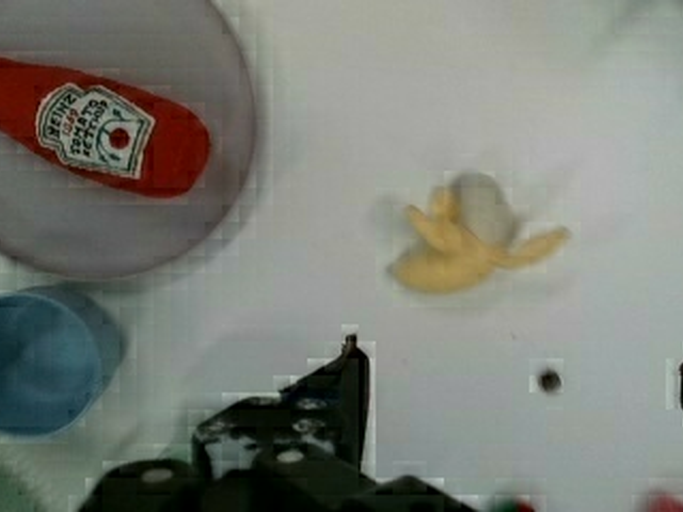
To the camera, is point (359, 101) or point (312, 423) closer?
point (312, 423)

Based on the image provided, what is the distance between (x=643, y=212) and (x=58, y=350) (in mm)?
457

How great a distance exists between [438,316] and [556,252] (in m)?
0.105

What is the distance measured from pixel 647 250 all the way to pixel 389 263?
7.94 inches

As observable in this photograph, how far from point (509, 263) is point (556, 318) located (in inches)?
2.21

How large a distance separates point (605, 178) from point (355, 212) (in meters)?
0.200

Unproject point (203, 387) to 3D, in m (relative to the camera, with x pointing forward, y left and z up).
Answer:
(0.518, 0.105, -0.101)

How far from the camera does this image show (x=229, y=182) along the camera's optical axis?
493 millimetres

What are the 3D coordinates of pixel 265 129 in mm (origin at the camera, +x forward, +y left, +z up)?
(525, 59, 100)

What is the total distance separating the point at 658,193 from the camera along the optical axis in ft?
1.642

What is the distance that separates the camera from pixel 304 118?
52.6cm

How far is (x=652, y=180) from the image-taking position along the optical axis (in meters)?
0.502

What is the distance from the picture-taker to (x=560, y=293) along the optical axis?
1.642 feet

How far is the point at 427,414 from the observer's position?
0.503m

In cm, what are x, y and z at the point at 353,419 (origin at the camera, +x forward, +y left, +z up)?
(12.2, -0.2, -3.0)

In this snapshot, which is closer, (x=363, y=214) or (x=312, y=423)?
(x=312, y=423)

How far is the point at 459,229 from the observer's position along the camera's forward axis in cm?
50.2

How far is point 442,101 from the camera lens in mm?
528

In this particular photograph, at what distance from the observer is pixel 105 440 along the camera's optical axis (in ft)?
1.744

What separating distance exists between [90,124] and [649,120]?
0.414 meters

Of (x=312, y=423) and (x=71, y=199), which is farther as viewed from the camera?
(x=71, y=199)
